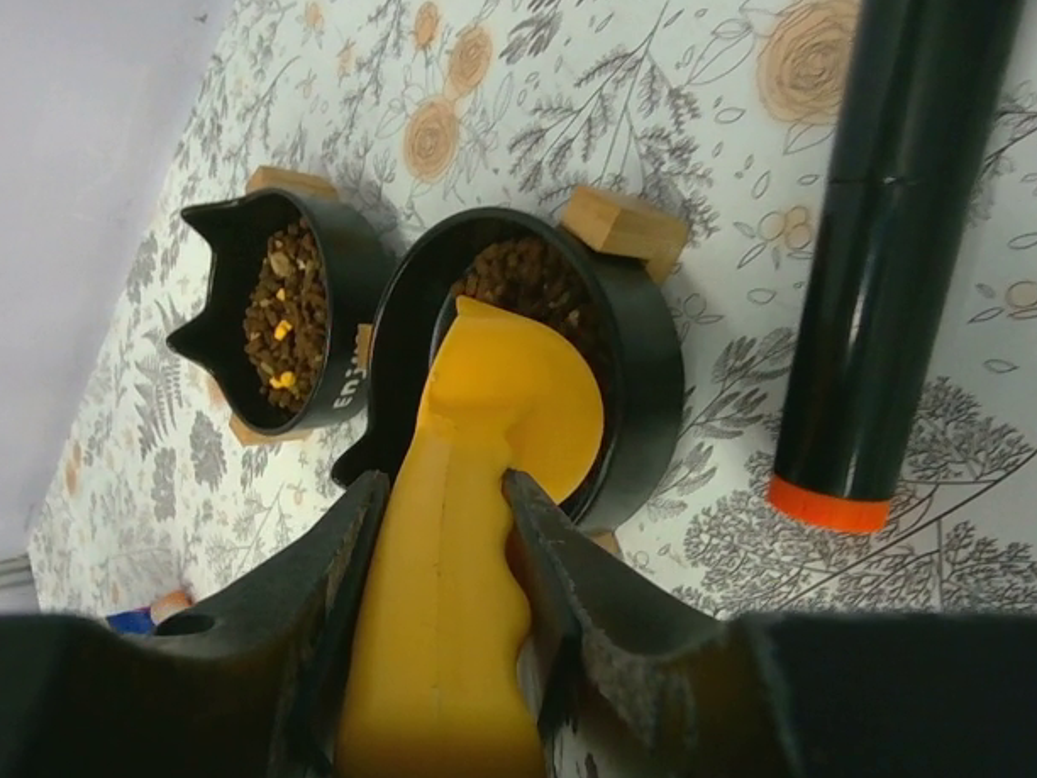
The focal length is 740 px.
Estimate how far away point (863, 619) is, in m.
0.03
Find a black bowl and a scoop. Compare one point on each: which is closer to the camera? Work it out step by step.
Black bowl: pixel (234, 224), depth ≈ 39.5 cm
Scoop: pixel (434, 724), depth ≈ 7.6 cm
Compare the depths: 7.6 < 39.5
Closer: scoop
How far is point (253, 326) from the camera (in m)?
0.41
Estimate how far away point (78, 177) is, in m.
0.58
